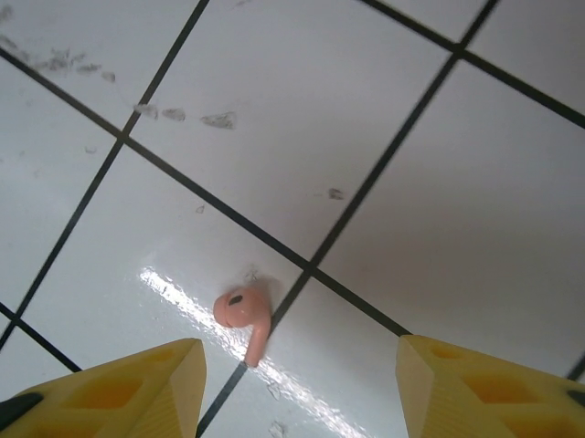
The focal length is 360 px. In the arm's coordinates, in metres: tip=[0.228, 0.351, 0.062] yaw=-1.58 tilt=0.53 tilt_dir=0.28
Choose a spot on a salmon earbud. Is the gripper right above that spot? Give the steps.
Salmon earbud: pixel (244, 306)
Spot straight below the gripper: (320, 313)
Error right in the image ≈ -0.027 m
Error up in the image ≈ 0.006 m
Image right, in the arm's axes = (cos(yaw), sin(yaw)) = (cos(-1.58), sin(-1.58)) = (-0.009, -1.000)
Image up, in the arm's axes = (-sin(yaw), cos(yaw)) = (1.000, -0.009)
Move = error right × image right + error up × image up = -0.027 × (-0.009, -1.000) + 0.006 × (1.000, -0.009) = (0.006, 0.027) m
Goal = tip + move = (0.228, 0.351) + (0.006, 0.027) = (0.234, 0.378) m
Distance to move = √(0.006² + 0.027²) = 0.028 m
Lined up (within 0.02 m)? 0.028 ≥ 0.02, so no
